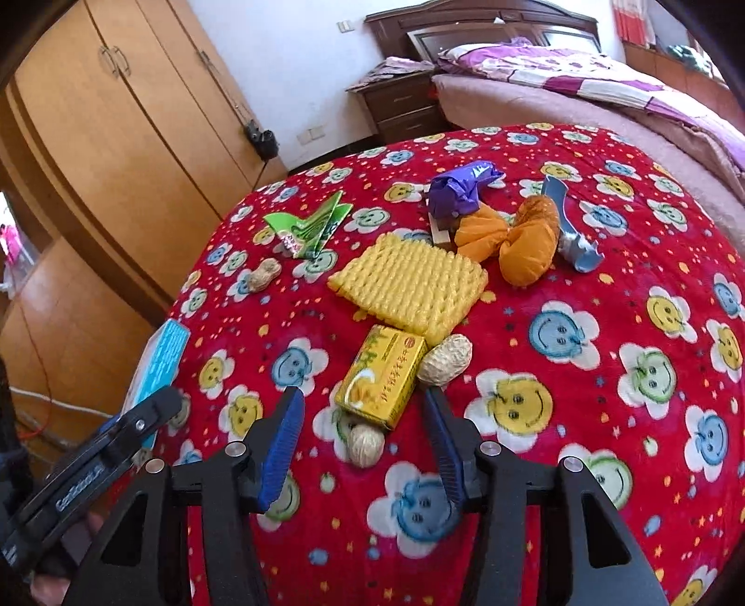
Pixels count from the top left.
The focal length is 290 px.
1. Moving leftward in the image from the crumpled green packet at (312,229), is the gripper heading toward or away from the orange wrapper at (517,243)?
away from
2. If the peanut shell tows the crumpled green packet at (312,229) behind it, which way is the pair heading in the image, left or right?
right
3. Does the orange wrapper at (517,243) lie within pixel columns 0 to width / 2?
no
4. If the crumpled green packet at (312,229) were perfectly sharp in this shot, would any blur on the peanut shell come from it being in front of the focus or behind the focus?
in front of the focus
